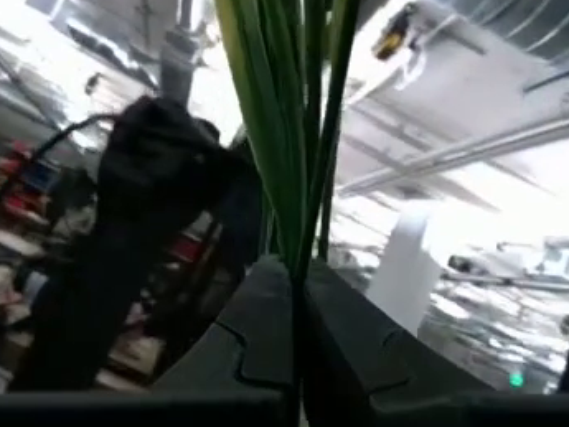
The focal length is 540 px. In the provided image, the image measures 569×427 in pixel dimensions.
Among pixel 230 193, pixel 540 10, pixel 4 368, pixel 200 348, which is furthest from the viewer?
pixel 540 10

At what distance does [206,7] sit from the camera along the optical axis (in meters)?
3.104

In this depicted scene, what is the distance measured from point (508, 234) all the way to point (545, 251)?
0.843 ft

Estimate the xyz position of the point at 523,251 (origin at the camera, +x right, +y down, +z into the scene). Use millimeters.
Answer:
(1760, 276, 4072)

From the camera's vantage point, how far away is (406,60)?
9.033ft

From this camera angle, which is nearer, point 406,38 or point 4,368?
point 4,368

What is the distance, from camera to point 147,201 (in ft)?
1.067

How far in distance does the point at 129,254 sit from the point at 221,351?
0.281m

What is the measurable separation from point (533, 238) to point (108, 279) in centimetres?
404.2

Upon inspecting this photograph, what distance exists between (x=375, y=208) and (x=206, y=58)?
1.872 meters

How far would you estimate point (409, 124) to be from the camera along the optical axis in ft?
11.417

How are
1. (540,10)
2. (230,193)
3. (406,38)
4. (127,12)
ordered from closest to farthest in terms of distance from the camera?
(230,193)
(540,10)
(406,38)
(127,12)

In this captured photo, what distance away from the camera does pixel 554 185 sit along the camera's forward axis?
3.225 metres

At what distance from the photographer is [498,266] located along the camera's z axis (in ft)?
13.698

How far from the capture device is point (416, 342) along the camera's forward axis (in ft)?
0.241

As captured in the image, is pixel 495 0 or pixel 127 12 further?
pixel 127 12

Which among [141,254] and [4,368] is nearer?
[141,254]

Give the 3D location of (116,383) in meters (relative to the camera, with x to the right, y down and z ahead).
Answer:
(-0.438, 0.440, 1.372)

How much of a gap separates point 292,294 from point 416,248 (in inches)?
160.17

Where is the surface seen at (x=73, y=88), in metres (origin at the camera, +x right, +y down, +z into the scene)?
(-1.838, -1.090, 4.487)

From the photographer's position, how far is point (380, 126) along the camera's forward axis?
3574 mm

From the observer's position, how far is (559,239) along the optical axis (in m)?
3.798

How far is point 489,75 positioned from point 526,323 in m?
2.455
